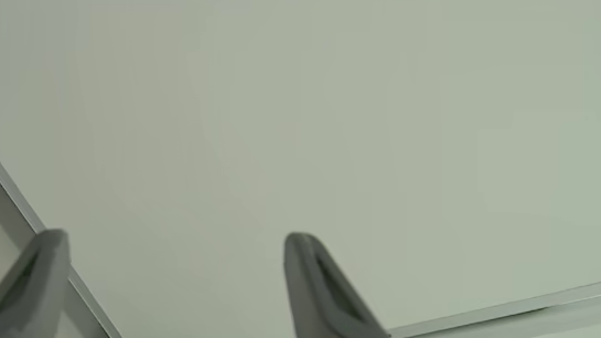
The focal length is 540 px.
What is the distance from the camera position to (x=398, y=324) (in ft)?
2.722

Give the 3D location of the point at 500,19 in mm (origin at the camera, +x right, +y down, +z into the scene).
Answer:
(191, -146, 613)

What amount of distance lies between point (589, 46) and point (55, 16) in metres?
0.559

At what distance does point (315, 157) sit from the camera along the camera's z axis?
27.79 inches

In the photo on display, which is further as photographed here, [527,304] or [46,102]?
[527,304]

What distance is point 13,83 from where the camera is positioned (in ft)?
2.038

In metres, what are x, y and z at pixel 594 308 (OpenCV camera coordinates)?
(0.368, 0.181, 0.780)

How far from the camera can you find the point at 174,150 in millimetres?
686

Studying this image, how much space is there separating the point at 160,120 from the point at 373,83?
9.85 inches

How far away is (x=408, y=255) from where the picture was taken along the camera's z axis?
0.780 m

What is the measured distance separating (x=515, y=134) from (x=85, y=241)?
553 millimetres

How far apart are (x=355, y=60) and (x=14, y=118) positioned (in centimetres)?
42.0

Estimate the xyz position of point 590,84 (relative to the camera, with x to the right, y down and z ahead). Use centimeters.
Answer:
(29.2, -8.5, 65.4)

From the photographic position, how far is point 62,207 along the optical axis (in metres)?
0.710

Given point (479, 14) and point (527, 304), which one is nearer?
point (479, 14)

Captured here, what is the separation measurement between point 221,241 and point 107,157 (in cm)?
19.7

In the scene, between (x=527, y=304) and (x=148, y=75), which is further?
(x=527, y=304)

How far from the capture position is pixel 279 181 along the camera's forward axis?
71.8 centimetres

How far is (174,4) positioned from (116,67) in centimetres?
10.2

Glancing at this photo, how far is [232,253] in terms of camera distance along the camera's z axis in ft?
2.511

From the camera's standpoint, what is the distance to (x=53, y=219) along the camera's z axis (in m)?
0.712
